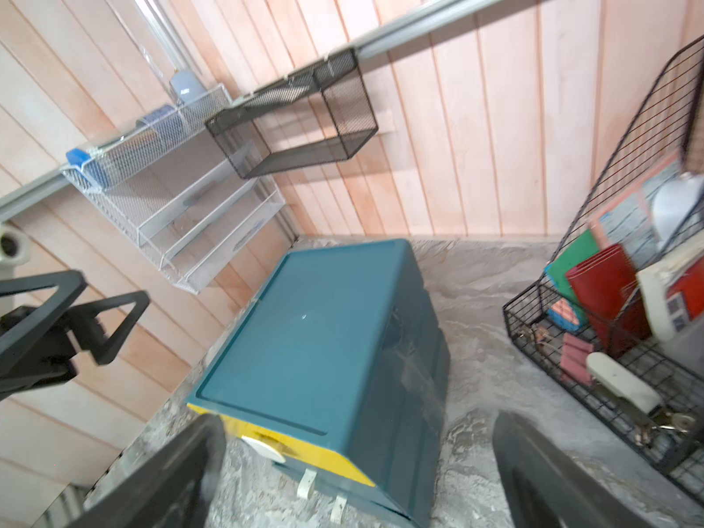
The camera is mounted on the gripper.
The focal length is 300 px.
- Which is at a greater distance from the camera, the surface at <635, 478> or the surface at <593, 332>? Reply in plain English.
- The surface at <593, 332> is further.
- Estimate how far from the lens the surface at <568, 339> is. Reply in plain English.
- I'd estimate 36.8 cm.
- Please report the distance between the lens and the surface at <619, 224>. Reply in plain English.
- Looks like 35.8 cm.
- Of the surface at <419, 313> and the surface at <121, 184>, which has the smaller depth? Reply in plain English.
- The surface at <419, 313> sits closer.
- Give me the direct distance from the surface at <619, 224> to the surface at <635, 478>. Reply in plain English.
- I'd say 26.0 cm.
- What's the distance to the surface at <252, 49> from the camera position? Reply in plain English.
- 62.9 cm, roughly.
